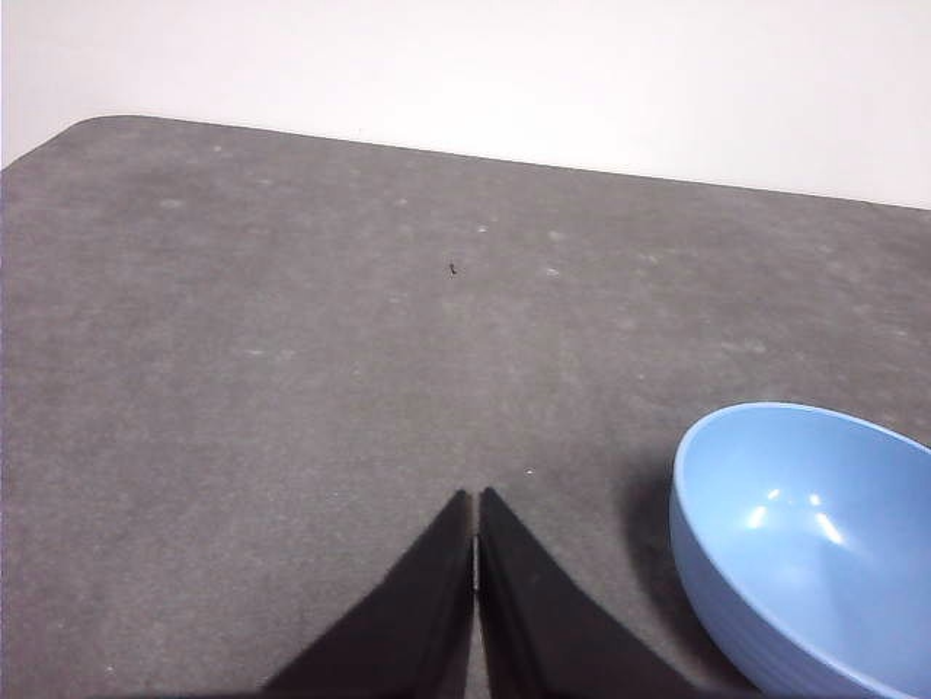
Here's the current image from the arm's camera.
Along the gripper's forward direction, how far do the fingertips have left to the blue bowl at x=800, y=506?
~14.3 cm.
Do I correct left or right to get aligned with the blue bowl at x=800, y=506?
Right.
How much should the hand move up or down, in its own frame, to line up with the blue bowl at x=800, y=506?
Down 9.4 cm.
